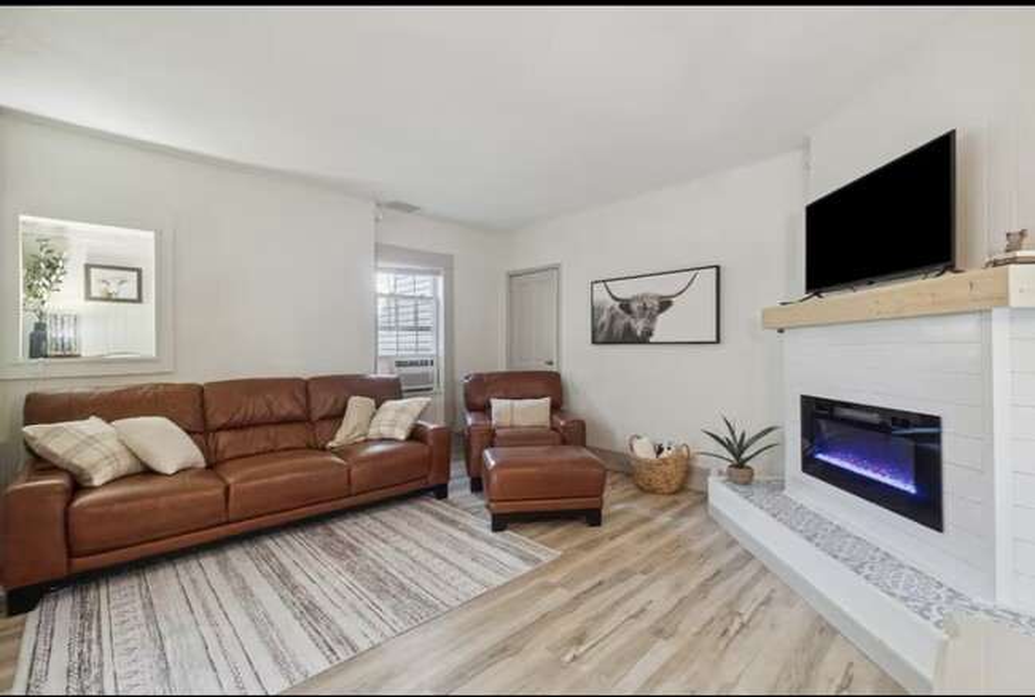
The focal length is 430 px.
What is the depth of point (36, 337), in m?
2.779
